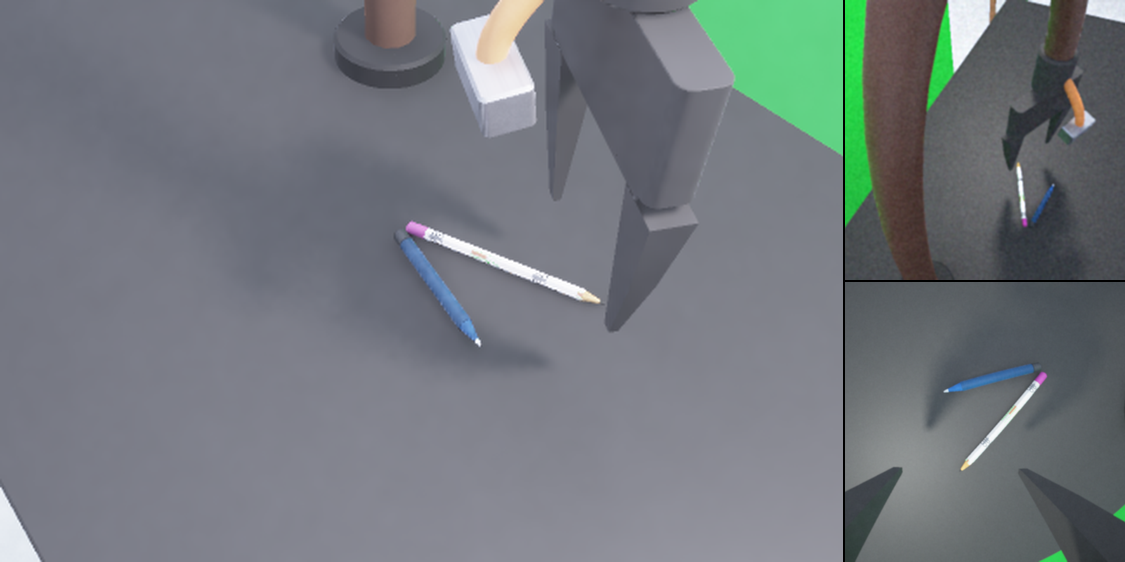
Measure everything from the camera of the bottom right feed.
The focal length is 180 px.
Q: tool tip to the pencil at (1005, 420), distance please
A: 7.2 centimetres
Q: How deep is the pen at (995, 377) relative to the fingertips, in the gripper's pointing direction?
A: 4.2 centimetres
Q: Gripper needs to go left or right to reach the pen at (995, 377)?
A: right
